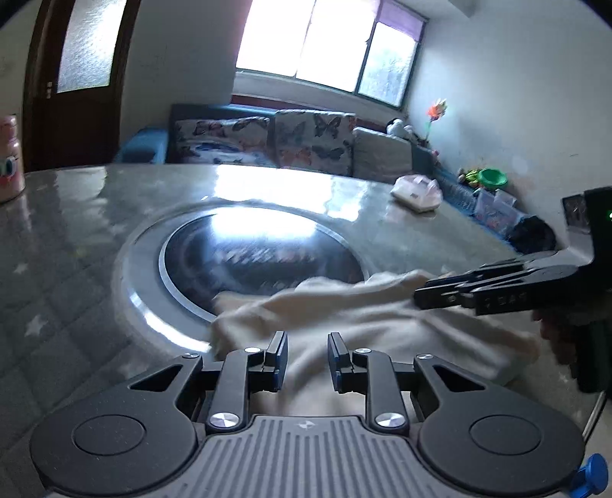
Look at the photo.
### distance from camera to the surface at 366,52?
2.41m

### How far does the camera sit from the surface at 336,26?
2.13m

### Measure the straight-line distance from the surface at 366,52 to the surface at 336,26.
0.47m

### Need to know if the surface at 176,274 is further from the camera than the surface at 113,60.
No

